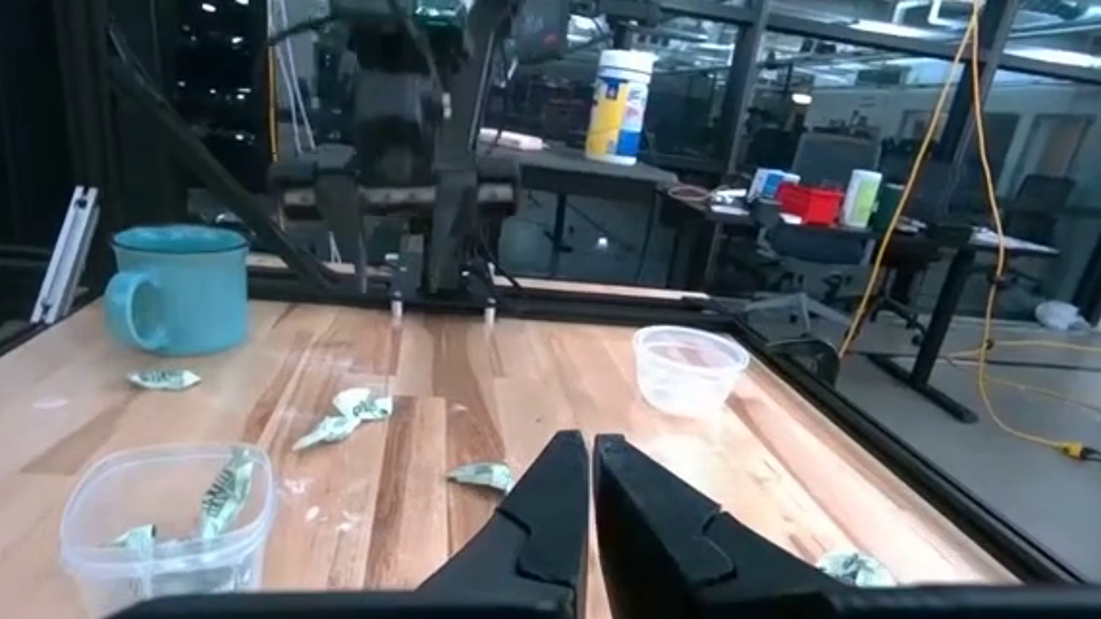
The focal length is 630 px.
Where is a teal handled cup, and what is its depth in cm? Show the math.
Location: (176, 288)
Opposite edges: (107, 291), (245, 291)
Apparent size = 245 - 107 = 138 px
Physical size ≈ 10.9 cm
Distance from the camera = focal length · physical size / apparent size = 630 · 10.9 / 138 = 49.8 cm
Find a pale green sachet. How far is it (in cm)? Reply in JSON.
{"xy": [155, 378], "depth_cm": 49.8}
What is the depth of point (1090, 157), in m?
4.022
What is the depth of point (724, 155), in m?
3.656
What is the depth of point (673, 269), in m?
3.375
